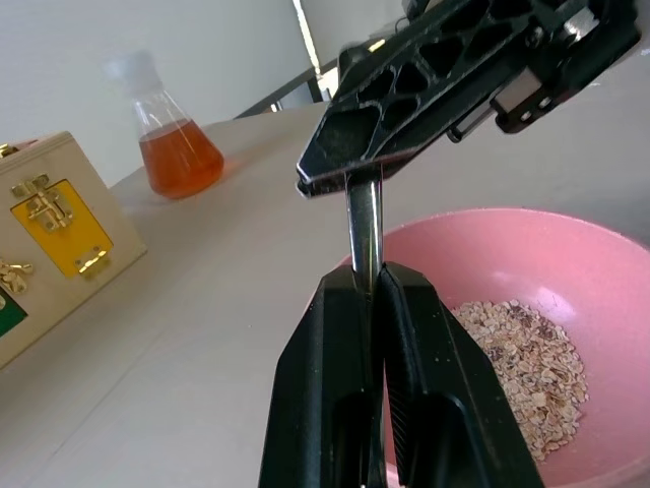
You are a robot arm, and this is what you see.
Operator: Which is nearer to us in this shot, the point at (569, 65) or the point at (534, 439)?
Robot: I'd say the point at (569, 65).
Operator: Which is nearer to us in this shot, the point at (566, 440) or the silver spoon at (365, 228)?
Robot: I'd say the silver spoon at (365, 228).
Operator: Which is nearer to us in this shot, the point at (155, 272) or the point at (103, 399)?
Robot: I'd say the point at (103, 399).
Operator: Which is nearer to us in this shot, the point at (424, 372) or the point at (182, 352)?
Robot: I'd say the point at (424, 372).
